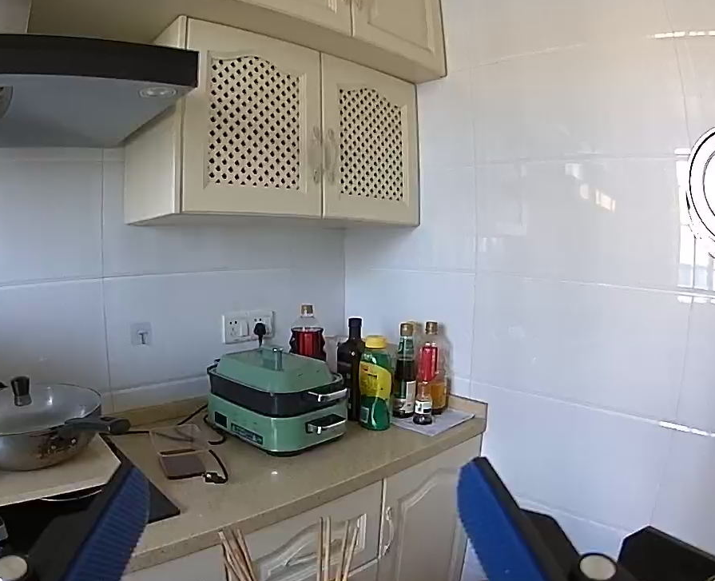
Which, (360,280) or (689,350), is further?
(360,280)

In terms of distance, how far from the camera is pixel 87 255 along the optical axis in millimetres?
1078

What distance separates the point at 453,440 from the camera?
47.31 inches

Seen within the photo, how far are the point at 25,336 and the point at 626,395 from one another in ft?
4.685

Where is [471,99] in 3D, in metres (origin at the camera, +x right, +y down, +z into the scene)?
(0.327, -0.536, 1.286)

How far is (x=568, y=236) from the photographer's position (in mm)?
1120

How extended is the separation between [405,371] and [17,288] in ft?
3.306

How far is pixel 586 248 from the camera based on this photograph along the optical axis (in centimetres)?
108.7

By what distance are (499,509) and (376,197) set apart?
125.9cm

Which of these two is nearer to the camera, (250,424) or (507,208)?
(250,424)

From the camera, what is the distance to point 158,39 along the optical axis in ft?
3.121

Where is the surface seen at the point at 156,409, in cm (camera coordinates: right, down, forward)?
(-53.1, 31.3, 120.6)

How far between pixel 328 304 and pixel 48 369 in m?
0.908

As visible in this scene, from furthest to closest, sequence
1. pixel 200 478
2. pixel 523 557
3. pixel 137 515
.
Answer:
pixel 200 478
pixel 137 515
pixel 523 557

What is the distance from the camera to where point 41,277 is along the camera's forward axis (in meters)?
0.996

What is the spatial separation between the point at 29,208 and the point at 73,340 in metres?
0.343

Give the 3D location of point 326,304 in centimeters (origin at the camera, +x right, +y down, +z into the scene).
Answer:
(-10.2, 4.7, 162.6)

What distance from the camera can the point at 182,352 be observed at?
127.2 cm

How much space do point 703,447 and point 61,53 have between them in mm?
1421

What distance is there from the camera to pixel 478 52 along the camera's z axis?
1253mm

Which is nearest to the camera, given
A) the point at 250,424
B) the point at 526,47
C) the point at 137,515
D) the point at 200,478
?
the point at 137,515

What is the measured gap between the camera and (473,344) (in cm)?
133.3

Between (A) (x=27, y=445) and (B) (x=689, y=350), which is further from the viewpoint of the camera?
(B) (x=689, y=350)
